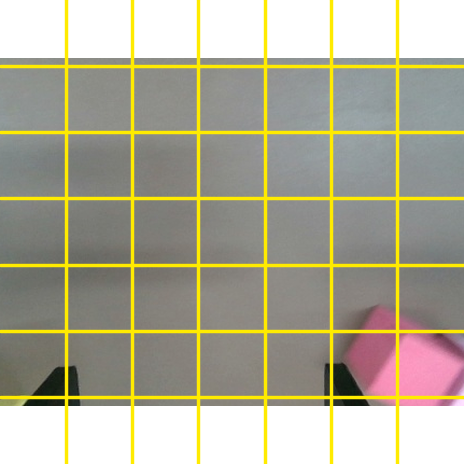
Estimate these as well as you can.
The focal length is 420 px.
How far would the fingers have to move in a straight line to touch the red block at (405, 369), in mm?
about 242 mm
